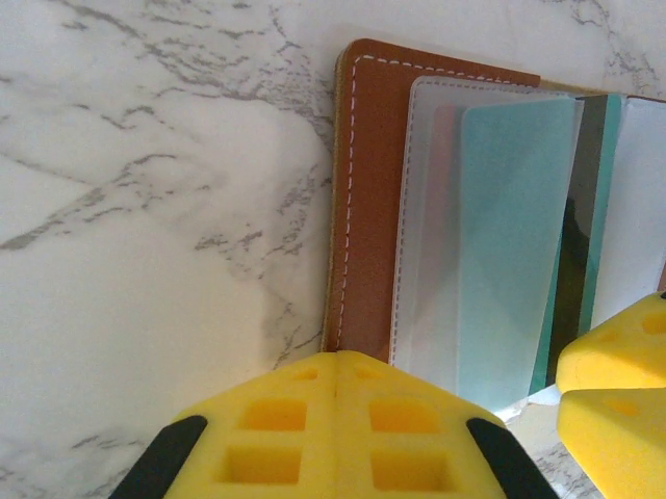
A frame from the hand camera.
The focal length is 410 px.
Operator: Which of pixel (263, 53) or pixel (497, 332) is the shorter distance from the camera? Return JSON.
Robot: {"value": "pixel (263, 53)"}
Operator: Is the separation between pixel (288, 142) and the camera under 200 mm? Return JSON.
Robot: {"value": true}
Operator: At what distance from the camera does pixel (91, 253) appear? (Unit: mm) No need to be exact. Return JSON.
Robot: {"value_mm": 65}
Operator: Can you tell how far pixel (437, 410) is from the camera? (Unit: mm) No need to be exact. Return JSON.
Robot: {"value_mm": 67}
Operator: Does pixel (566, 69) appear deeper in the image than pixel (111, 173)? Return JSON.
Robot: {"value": true}
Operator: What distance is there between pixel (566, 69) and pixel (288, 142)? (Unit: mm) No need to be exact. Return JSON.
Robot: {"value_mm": 87}
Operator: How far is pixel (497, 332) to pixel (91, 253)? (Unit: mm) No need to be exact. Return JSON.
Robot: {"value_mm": 103}
